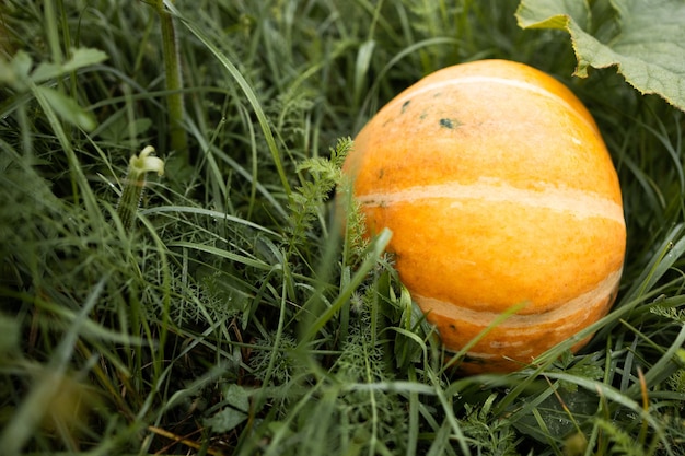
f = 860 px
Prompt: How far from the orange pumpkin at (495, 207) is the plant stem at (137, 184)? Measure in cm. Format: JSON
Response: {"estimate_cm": 25.4}

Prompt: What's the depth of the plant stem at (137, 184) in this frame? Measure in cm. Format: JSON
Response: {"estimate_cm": 58.6}

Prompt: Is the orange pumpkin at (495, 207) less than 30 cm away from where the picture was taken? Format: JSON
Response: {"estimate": false}

